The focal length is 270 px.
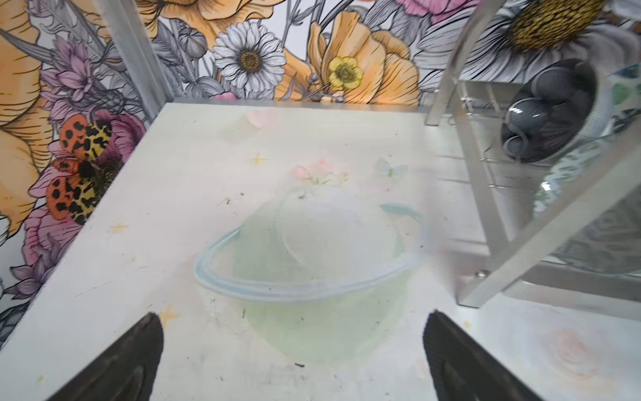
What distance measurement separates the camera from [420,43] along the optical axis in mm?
420

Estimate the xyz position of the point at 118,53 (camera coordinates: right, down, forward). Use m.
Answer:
(-0.336, -0.228, 0.401)

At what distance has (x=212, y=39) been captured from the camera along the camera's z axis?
42.4cm

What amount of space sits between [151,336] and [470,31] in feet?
1.323

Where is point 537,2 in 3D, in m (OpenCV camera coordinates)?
(0.292, -0.251, 0.374)

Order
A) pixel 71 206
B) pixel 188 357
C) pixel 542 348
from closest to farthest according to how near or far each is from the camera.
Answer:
pixel 188 357
pixel 542 348
pixel 71 206

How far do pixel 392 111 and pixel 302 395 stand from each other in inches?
15.72

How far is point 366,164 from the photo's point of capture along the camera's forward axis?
397 millimetres

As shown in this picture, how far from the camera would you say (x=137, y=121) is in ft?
1.529

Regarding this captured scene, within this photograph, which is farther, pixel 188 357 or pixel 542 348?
pixel 542 348

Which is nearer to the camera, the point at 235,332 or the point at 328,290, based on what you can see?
the point at 235,332

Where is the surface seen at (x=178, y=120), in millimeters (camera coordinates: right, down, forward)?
(-250, -131, 443)

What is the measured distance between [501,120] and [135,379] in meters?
0.499

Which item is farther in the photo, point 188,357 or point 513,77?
point 513,77

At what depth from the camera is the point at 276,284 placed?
0.972 ft

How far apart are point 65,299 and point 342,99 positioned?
0.477m

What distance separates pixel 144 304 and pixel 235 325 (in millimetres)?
101

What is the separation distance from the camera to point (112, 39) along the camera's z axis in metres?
0.385

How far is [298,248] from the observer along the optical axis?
320 mm

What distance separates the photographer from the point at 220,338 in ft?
0.869

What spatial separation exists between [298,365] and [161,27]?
0.504m

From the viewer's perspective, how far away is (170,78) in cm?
48.3

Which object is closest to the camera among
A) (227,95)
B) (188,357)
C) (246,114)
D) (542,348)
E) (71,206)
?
(188,357)
